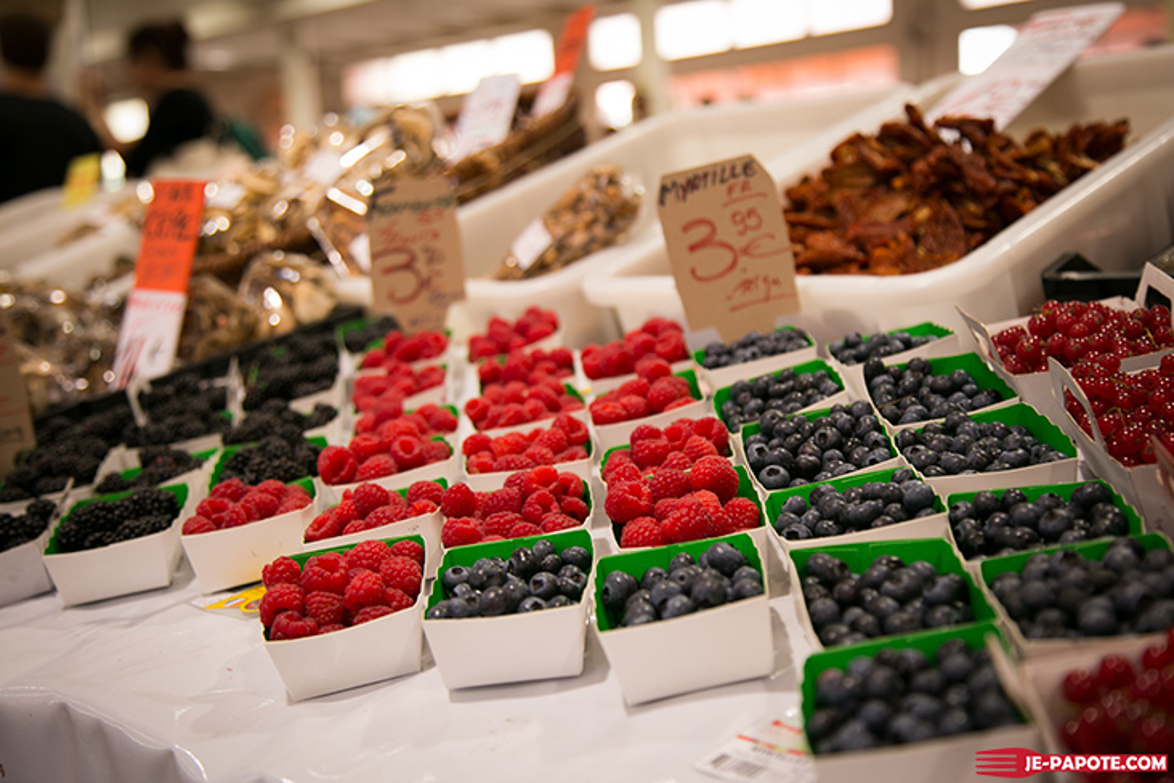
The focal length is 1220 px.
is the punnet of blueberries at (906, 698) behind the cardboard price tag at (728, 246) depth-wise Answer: No.
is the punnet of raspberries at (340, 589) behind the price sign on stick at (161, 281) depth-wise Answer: No.
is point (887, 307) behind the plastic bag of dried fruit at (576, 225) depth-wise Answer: No.
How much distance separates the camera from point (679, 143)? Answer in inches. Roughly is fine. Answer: 62 in.
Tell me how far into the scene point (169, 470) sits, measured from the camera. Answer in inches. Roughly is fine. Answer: 37 in.
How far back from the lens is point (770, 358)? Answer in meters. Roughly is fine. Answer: 0.91 m.
